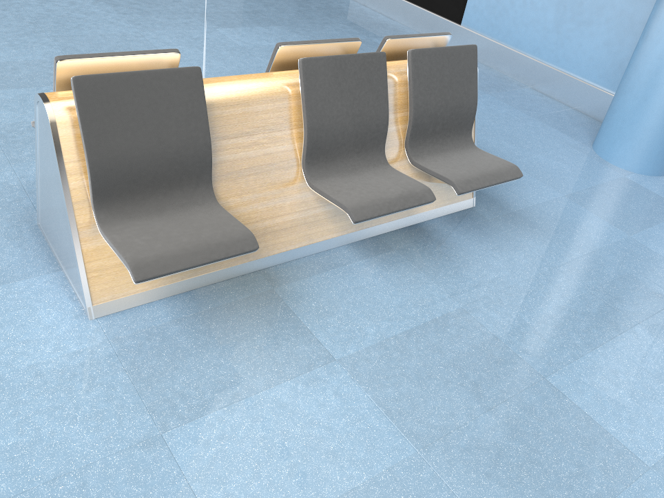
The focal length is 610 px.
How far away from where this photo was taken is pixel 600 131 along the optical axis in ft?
15.2

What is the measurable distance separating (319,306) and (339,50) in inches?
50.1

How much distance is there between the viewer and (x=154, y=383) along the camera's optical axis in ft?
7.29

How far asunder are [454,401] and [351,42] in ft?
5.79

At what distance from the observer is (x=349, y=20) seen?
6.62 metres

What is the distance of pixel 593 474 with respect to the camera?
7.23 ft

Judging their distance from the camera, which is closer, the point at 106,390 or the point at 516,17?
the point at 106,390

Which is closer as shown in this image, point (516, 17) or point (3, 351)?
point (3, 351)

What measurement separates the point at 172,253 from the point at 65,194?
0.47 metres

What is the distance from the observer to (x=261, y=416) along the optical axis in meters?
2.18

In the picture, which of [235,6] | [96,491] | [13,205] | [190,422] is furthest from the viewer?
[235,6]

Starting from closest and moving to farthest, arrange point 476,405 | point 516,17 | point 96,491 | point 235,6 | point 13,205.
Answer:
point 96,491
point 476,405
point 13,205
point 516,17
point 235,6

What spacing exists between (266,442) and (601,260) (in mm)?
2242

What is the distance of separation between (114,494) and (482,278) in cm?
196

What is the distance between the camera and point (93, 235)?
235 centimetres

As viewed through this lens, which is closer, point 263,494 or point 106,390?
point 263,494

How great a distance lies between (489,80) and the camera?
18.6 feet

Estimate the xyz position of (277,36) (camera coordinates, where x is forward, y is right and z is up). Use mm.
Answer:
(5753, -510, 2004)

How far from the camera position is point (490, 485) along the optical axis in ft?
6.88

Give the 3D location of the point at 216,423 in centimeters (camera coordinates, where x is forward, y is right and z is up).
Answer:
(213, -40, -61)

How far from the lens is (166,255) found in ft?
7.13

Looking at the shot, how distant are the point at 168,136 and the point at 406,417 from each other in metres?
1.40

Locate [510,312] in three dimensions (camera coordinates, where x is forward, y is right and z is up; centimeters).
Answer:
(289, 84, -30)
